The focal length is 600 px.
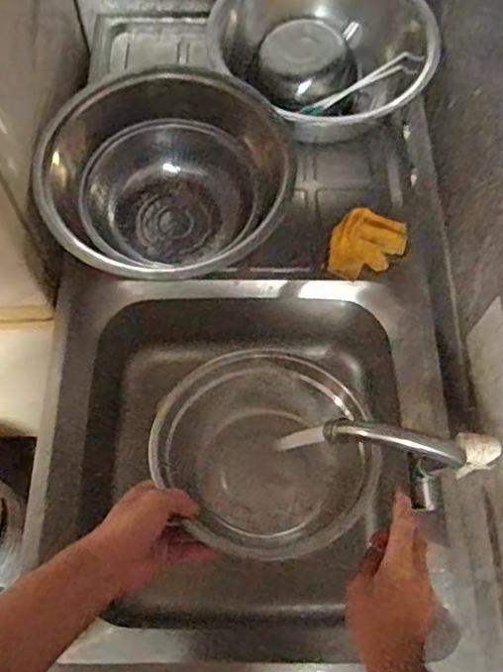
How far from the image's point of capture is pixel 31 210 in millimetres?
758

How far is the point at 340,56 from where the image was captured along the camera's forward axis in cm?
91.9

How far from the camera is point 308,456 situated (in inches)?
26.45

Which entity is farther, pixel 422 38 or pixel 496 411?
pixel 422 38

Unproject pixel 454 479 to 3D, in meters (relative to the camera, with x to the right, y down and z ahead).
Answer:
(0.242, 0.171, 0.712)

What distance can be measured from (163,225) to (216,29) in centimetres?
30.6

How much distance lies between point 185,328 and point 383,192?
0.369 m

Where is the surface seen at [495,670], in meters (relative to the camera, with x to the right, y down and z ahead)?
(0.269, 0.370, 0.655)

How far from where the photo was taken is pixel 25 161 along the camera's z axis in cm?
76.7

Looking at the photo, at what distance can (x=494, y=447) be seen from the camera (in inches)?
25.33

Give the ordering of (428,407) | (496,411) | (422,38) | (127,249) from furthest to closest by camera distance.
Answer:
1. (422,38)
2. (127,249)
3. (428,407)
4. (496,411)

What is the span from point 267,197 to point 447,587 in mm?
527

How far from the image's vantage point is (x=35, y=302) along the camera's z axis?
860mm

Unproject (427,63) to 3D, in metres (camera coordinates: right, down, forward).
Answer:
(0.256, -0.397, 0.889)

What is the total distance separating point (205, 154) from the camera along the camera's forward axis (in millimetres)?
855

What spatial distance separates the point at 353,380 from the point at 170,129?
1.532 feet

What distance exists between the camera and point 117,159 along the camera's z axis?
838mm

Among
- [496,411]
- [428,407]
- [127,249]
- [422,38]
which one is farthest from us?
[422,38]

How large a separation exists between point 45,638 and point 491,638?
1.616 ft

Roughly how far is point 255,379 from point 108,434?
28.8 centimetres

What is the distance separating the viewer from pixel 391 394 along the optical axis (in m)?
0.811

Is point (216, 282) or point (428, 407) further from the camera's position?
point (216, 282)
